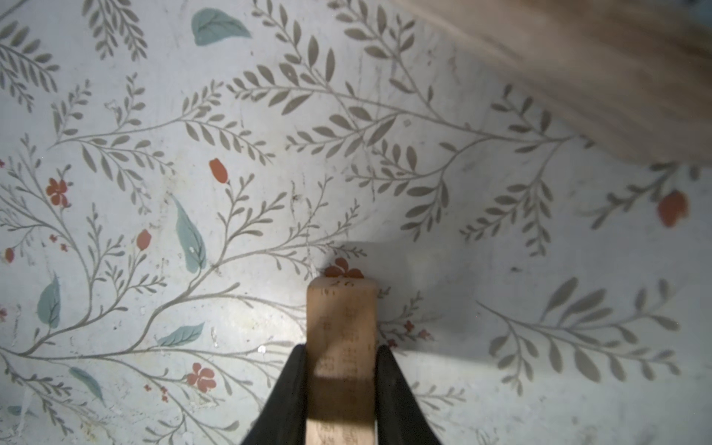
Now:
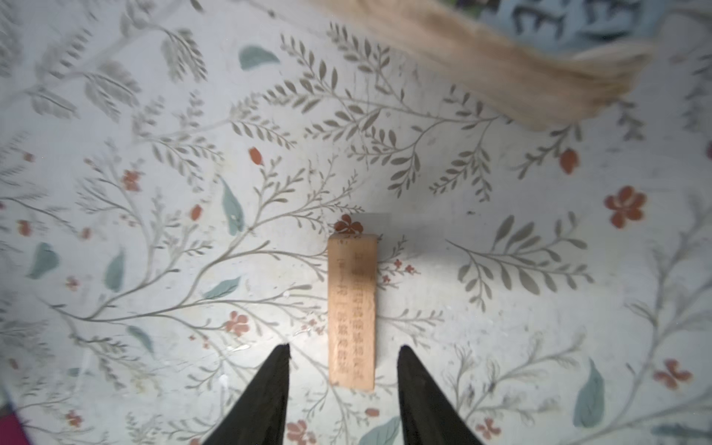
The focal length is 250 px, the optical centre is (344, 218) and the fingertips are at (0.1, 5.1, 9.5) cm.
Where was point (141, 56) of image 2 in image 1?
[56, 18]
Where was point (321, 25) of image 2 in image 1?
out of view
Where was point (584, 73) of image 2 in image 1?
out of view
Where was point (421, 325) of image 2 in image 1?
[434, 403]
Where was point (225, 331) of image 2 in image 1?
[187, 385]
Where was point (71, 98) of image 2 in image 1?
out of view
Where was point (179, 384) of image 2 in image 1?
[136, 437]
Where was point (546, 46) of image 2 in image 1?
out of view
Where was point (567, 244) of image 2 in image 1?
[649, 321]
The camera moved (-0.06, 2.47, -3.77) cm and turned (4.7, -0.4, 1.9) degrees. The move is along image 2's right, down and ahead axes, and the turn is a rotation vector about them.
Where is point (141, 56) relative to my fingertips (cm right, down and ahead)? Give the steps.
Match in image 1: (56, 18)
Lens distortion: small
Without the rotation = (56, 18) rotated by (-4.7, 0.4, -1.9) degrees = (70, 60)
Shift in x = 70 − 141 = -71 px
Pixels from centre = 70 − 344 = -274 px
Depth = (focal length × move right − pixels from centre × move ahead) / shift = (250 × (-0.06) − (-274) × (-3.77)) / (-71) = (-15 − 1032.98) / (-71) = -1047.98 / (-71) = 14.8 cm
Right of the camera ≈ -12.1 cm
Down from the camera ≈ -9.0 cm
From the fingertips = (right, down, depth) − fingertips = (-12.1, -9.0, 14.8) − (0.1, 5.1, 9.5) = (-12.2, -14.1, 5.3) cm
If I closed now, would that point be between the fingertips? no
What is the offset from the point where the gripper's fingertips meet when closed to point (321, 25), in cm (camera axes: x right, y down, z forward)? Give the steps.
Match in image 1: out of view, so can't triangulate
Depth ≈ 12.5 cm
Right of the camera ≈ -1.1 cm
Down from the camera ≈ -9.0 cm
From the fingertips = (right, down, depth) − fingertips = (-1.1, -9.0, 12.5) − (0.1, 5.1, 9.5) = (-1.2, -14.1, 3.0) cm
If I closed now, would that point be between the fingertips? no
